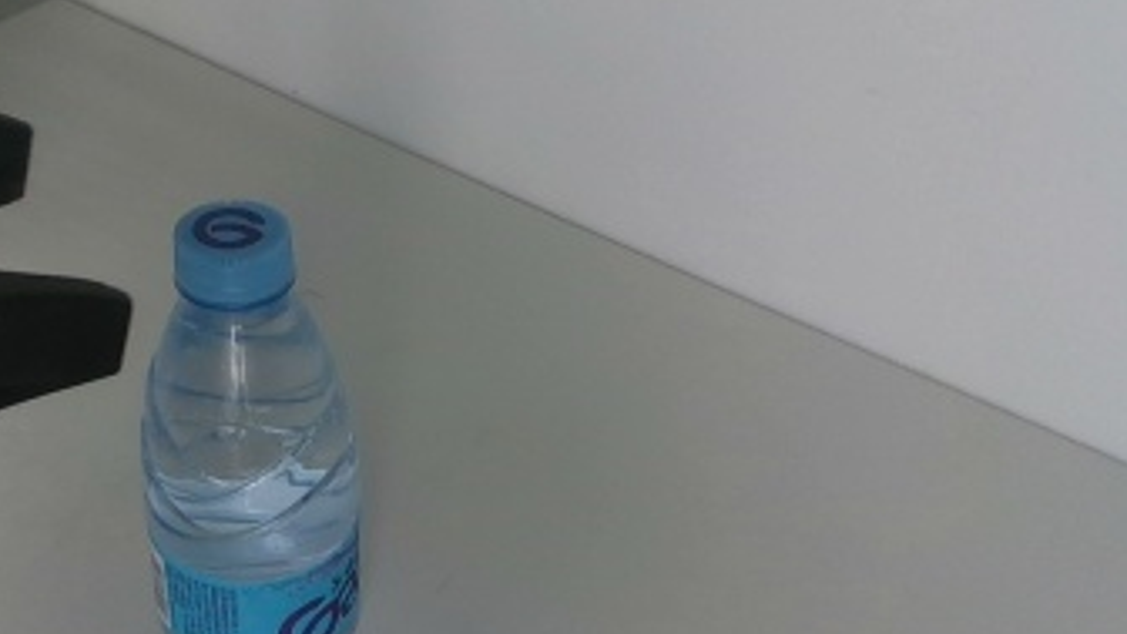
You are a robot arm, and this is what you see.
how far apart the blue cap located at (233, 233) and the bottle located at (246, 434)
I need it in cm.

5.6 cm.

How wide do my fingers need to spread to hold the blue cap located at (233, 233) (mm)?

30 mm.

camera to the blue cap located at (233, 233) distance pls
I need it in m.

0.407 m.

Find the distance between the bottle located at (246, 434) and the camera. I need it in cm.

42.2 cm.

